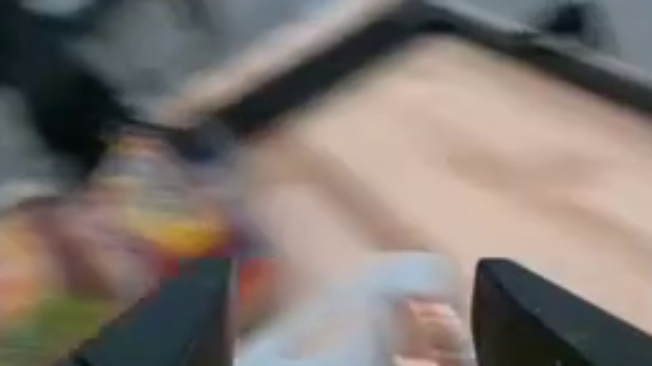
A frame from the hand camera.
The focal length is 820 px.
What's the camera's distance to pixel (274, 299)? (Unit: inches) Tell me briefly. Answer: The depth is 24.0 inches.
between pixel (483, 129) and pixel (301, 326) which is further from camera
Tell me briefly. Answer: My answer is pixel (483, 129).
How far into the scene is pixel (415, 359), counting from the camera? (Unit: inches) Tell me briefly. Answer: Around 18.9 inches.
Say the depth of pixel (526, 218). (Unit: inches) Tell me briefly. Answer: I'd estimate 23.6 inches.
